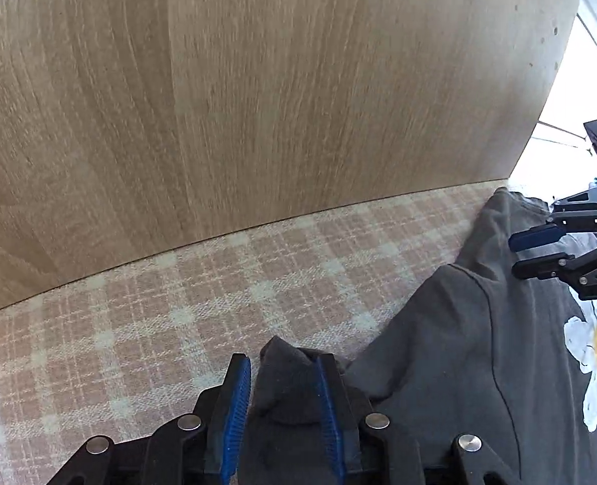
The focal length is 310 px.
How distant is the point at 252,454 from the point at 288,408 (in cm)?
3.2

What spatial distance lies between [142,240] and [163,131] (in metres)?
0.077

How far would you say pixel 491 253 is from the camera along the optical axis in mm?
225

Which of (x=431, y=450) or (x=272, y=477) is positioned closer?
(x=431, y=450)

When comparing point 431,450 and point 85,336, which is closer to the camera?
point 431,450

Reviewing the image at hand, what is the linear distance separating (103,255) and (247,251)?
0.333ft

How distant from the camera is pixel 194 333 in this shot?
187mm

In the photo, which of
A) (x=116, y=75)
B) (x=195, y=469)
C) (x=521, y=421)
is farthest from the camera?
(x=521, y=421)

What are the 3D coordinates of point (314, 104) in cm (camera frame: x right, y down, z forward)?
(1.0, -8.1, 16.7)

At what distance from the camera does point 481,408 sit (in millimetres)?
147

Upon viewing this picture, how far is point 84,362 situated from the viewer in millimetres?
164

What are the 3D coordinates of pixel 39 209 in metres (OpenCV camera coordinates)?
(-0.144, -0.025, 0.129)

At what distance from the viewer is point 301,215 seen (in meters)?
0.236

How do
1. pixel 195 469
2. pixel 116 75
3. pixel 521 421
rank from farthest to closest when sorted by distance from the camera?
pixel 521 421
pixel 116 75
pixel 195 469

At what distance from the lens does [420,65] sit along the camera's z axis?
0.556 ft

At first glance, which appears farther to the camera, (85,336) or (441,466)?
(85,336)

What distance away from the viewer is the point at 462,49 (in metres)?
0.168

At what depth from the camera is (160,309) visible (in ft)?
0.619

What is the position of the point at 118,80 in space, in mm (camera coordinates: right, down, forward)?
(-80, -77, 110)

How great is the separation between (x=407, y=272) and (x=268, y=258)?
4.26 inches

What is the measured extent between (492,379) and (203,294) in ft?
0.668

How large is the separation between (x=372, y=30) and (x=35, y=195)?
0.205 m

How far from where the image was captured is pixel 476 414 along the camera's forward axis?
5.71 inches
